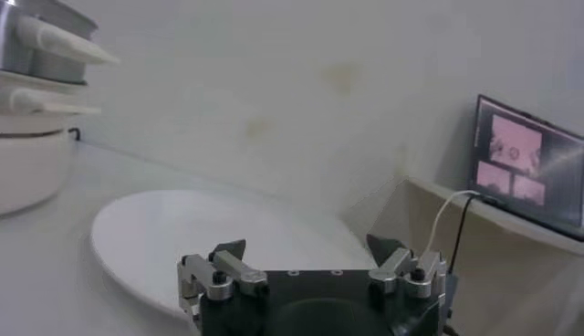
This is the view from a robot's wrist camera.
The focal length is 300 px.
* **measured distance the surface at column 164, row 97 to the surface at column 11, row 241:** 44 centimeters
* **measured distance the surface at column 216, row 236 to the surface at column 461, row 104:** 69 centimeters
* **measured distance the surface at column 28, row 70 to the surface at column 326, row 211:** 62 centimeters
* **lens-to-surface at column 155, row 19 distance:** 63 centimeters
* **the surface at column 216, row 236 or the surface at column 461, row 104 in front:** The surface at column 216, row 236
